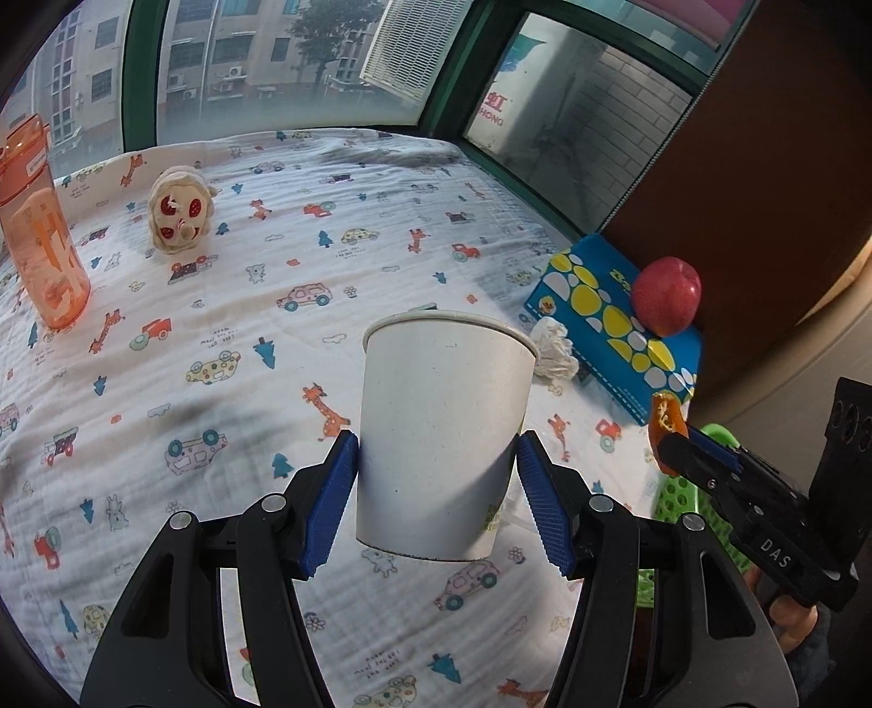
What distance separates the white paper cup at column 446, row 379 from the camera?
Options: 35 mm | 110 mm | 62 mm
110 mm
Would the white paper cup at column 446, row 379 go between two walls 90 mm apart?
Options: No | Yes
Yes
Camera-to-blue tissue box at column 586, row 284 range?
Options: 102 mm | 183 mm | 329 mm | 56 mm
329 mm
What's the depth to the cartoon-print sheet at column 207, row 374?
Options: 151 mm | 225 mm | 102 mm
225 mm
